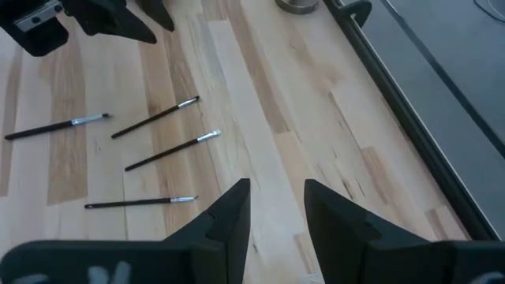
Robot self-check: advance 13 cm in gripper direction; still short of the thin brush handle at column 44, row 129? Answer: Yes
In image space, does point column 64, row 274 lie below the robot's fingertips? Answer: Yes
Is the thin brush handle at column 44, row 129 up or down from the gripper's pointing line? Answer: Down
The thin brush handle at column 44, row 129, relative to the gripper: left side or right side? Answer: Left
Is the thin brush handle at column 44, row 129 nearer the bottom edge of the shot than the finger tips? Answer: No
